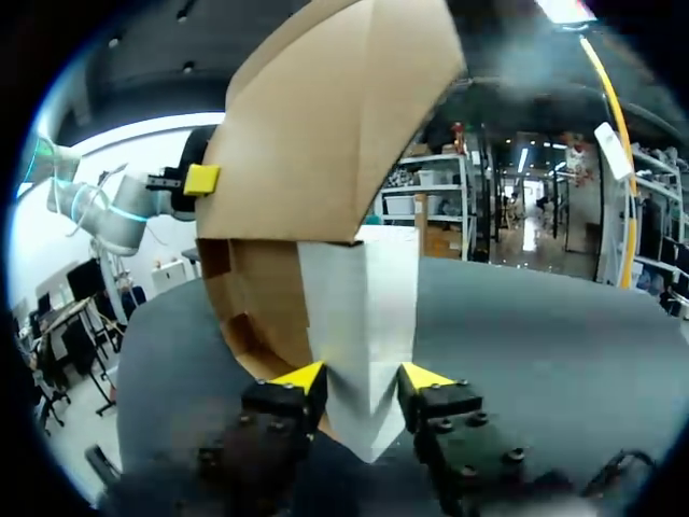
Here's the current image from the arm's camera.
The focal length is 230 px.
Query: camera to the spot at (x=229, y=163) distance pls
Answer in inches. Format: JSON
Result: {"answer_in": 4.7}
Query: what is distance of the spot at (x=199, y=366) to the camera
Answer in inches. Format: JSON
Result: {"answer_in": 8.0}
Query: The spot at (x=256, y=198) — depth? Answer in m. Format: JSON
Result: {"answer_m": 0.097}
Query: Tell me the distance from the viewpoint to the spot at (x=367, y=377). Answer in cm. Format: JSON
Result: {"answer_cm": 8.8}
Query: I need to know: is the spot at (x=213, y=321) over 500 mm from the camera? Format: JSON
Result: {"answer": false}
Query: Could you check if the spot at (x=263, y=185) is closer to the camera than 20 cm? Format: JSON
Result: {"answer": true}
